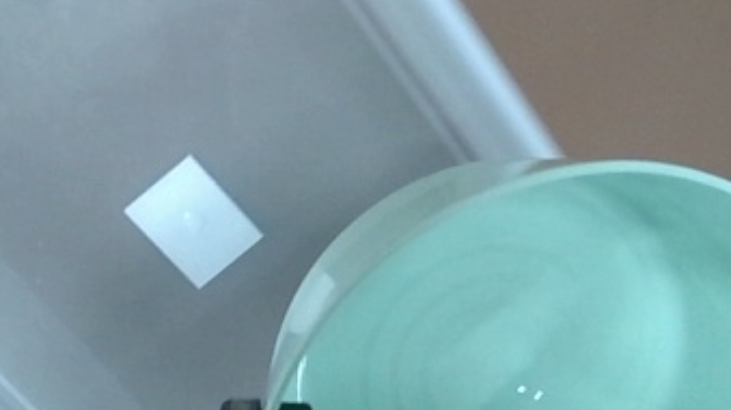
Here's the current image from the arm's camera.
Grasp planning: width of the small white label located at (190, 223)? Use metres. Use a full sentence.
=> The span of the small white label located at (190, 223) from edge to edge is 0.045m.
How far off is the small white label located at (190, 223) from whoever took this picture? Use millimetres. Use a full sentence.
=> The small white label located at (190, 223) appears at a camera distance of 339mm.
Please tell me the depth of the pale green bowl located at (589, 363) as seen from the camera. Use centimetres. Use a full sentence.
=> The distance between the lens and the pale green bowl located at (589, 363) is 19.4cm.
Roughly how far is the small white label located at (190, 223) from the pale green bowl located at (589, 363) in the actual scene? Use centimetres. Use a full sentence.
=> Measured in 3D, the distance from the small white label located at (190, 223) to the pale green bowl located at (589, 363) is 18.5cm.
